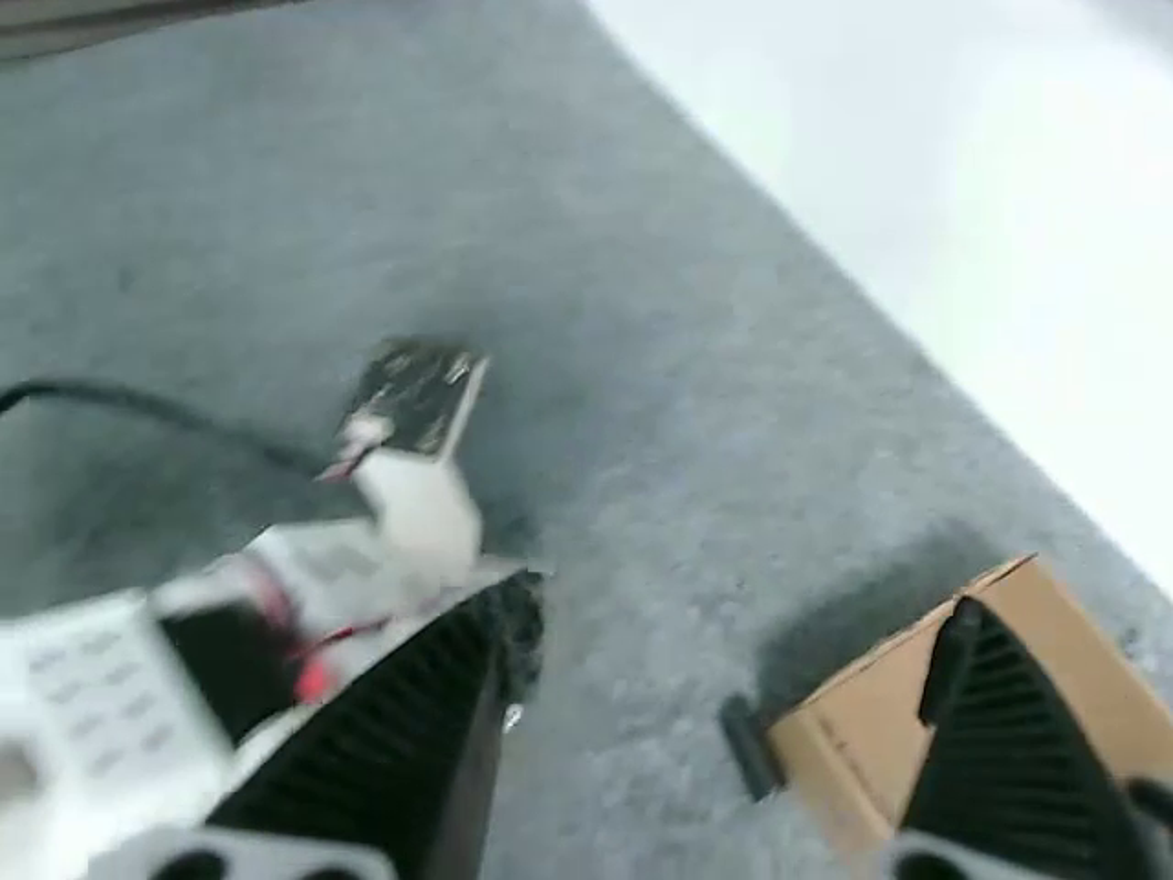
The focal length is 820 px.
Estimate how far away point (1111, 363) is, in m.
0.44
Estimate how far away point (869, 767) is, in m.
0.38
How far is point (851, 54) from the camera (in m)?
0.48
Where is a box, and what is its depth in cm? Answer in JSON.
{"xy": [882, 721], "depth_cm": 38.8}
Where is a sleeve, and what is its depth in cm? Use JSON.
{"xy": [750, 741], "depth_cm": 36.1}
